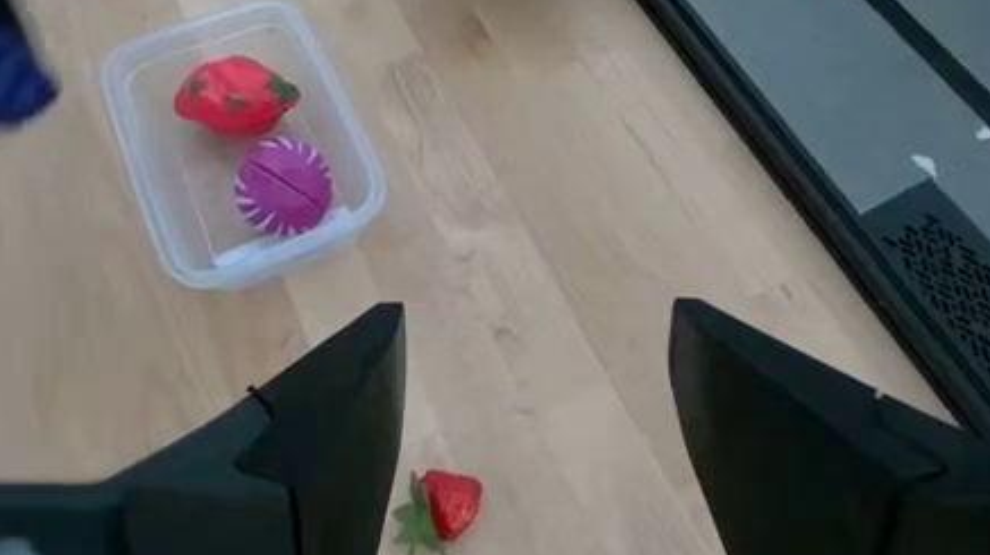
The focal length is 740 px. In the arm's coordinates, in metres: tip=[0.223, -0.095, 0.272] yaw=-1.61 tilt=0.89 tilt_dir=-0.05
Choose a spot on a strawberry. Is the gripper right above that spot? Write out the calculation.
Strawberry: at (445, 506)
Going straight down, the gripper lands at: (479, 544)
Offset right in the image: about -0.017 m
Offset up in the image: about 0.013 m
Image right, in the arm's axes = (cos(yaw), sin(yaw)) = (cos(-1.61), sin(-1.61)) = (-0.039, -0.999)
Image up, in the arm's axes = (-sin(yaw), cos(yaw)) = (0.999, -0.039)
Move = offset right * image right + offset up * image up = -0.017 * (-0.039, -0.999) + 0.013 * (0.999, -0.039) = (0.014, 0.016) m
New position = tip + move = (0.223, -0.095) + (0.014, 0.016) = (0.237, -0.079) m
Length of the move = sqrt(0.014^2 + 0.016^2) = 0.021 m
Lined up (within 0.02 m)? 0.021 >= 0.02, so no
